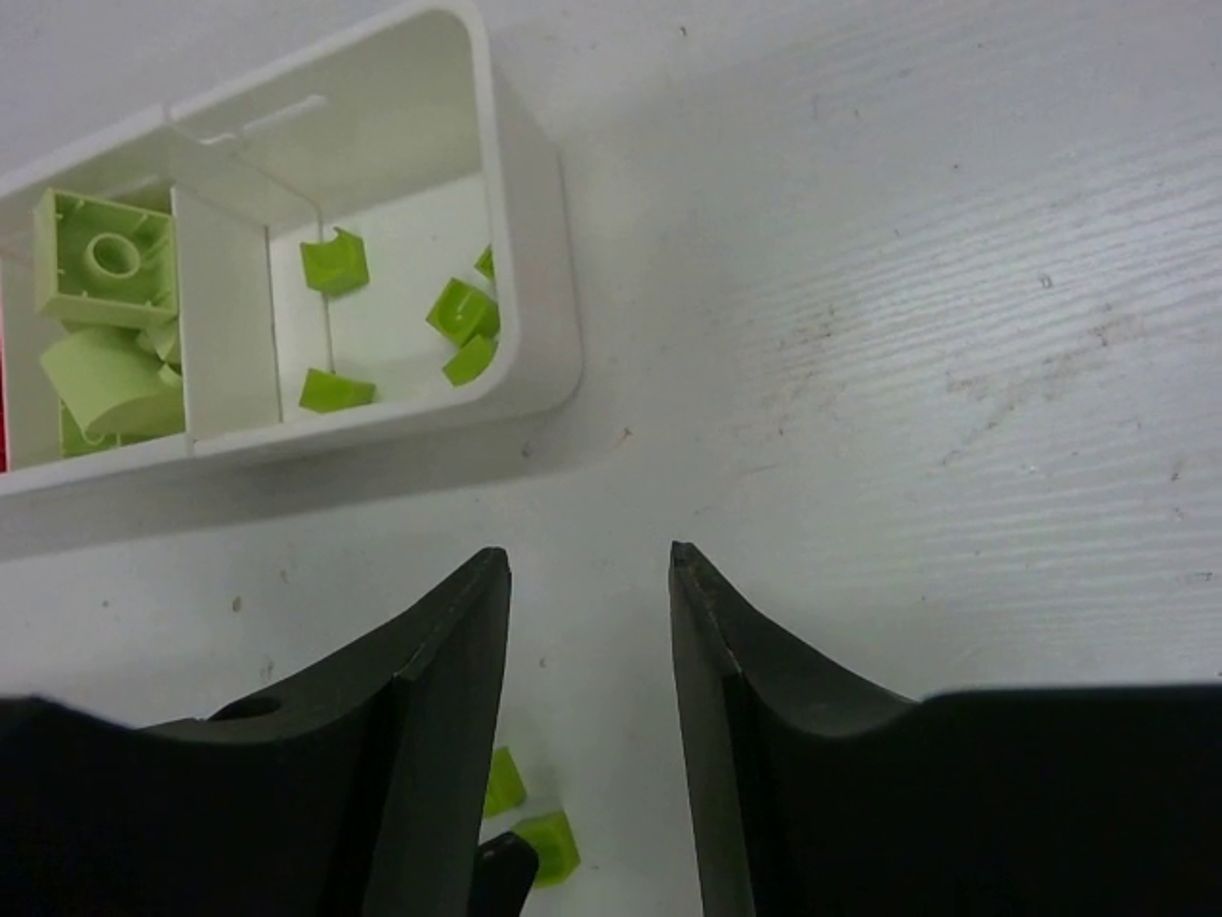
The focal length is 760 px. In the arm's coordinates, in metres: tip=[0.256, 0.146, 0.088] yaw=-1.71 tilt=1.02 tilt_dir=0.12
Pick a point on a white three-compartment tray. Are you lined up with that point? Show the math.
White three-compartment tray: at (388, 132)
Going straight down, the gripper lands at: (686, 553)
Gap right in the image: about -0.075 m
Gap up in the image: about 0.121 m
Image right, in the arm's axes = (cos(yaw), sin(yaw)) = (cos(-1.71), sin(-1.71)) = (-0.139, -0.990)
Image up, in the arm's axes = (-sin(yaw), cos(yaw)) = (0.990, -0.139)
Move = gap right * image right + gap up * image up = -0.075 * (-0.139, -0.990) + 0.121 * (0.990, -0.139) = (0.130, 0.057) m
Goal = tip + move = (0.256, 0.146) + (0.130, 0.057) = (0.386, 0.203) m
Length of the move = sqrt(0.130^2 + 0.057^2) = 0.142 m
Lined up (within 0.02 m)? 0.142 >= 0.02, so no
